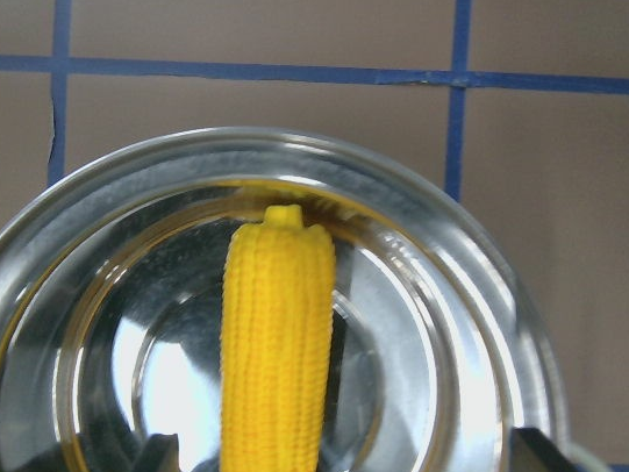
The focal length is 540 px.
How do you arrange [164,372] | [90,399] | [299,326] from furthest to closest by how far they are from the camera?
[164,372]
[90,399]
[299,326]

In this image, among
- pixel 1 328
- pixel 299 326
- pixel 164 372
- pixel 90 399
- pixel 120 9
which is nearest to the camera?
pixel 1 328

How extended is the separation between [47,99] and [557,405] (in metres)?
0.31

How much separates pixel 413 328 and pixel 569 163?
0.491 feet

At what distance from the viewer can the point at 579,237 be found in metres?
0.34

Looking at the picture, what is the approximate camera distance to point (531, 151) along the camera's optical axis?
335 mm

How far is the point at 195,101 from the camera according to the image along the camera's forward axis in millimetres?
326

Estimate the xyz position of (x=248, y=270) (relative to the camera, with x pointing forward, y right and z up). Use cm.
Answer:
(23.8, -2.9, -1.5)

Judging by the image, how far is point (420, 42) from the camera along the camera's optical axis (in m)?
0.33

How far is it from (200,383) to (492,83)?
0.25 metres

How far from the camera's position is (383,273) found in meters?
0.28

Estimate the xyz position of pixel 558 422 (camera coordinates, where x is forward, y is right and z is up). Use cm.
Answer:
(20.6, 9.3, -7.1)

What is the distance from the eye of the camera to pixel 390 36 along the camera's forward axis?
33.1 centimetres

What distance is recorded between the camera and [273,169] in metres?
0.21

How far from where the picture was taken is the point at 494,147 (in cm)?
33.4

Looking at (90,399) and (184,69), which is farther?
(184,69)

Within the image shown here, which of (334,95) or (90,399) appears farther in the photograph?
(334,95)

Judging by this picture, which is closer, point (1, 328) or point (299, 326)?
point (1, 328)

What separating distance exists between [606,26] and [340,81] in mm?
167

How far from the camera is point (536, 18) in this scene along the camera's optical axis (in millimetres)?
335

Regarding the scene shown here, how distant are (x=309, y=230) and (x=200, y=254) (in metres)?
0.07

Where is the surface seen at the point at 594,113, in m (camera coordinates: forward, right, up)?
(0.337, 0.172, 0.075)

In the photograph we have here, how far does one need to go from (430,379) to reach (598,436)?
0.14 m
